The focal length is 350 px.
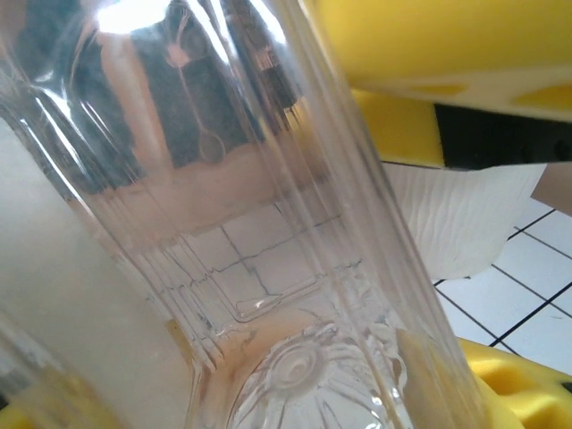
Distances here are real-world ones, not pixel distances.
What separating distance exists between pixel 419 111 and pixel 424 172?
26.4 centimetres

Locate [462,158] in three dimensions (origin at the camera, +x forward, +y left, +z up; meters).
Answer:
(0.144, -0.073, 0.024)

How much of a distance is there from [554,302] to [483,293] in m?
0.083

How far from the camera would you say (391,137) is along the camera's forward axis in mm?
141

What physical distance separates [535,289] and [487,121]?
441 mm

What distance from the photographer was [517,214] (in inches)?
18.10

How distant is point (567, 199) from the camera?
62.0 centimetres

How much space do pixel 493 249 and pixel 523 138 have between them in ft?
1.353

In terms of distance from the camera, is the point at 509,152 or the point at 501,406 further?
the point at 509,152

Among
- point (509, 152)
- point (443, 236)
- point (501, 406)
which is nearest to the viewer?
point (501, 406)

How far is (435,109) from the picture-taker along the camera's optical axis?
0.141 meters

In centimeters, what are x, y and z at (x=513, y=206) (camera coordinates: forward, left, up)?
(42.5, -27.8, 1.2)

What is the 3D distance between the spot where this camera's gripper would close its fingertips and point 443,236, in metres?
0.396

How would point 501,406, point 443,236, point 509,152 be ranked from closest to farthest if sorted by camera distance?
1. point 501,406
2. point 509,152
3. point 443,236

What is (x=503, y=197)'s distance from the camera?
398 mm

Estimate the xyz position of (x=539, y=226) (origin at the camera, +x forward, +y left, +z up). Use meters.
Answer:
(0.563, -0.410, -0.016)

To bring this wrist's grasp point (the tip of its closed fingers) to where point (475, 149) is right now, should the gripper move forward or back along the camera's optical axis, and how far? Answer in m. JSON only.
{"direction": "forward", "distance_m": 0.050}

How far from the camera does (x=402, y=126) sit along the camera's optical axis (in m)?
0.141

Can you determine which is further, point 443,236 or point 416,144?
point 443,236

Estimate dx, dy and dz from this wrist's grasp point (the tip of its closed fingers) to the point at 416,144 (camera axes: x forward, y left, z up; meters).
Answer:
(0.049, -0.052, 0.063)

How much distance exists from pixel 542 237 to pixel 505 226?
0.149 m

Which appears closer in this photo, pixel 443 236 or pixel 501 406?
pixel 501 406

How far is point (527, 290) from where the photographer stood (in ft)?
1.545

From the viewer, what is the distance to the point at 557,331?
0.422 metres

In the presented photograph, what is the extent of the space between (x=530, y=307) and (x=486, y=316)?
0.061m

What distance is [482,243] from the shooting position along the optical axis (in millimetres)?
453
